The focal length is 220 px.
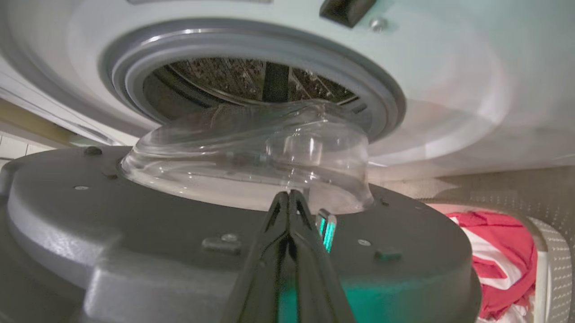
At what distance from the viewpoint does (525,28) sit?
11.8 cm

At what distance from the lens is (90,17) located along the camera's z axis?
14.0 cm

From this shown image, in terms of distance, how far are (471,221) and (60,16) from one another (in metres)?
0.628

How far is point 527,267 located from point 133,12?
579 mm

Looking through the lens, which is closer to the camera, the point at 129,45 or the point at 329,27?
the point at 329,27

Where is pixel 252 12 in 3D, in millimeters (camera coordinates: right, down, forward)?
(-21, -91, 130)

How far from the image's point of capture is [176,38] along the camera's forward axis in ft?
0.490

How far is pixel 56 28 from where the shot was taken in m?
0.149

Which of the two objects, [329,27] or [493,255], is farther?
[493,255]

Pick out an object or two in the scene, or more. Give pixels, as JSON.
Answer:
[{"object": "washing machine", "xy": [449, 89]}]

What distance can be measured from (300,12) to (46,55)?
21.9cm

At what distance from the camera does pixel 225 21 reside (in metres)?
0.137

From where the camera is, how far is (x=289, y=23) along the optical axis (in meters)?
0.133

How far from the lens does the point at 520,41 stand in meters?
0.129

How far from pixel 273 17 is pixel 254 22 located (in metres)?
0.013

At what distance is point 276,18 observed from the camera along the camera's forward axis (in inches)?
5.17

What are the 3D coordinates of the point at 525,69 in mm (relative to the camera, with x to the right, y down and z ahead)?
(175, -70, 151)

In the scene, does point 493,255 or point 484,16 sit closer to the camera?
point 484,16
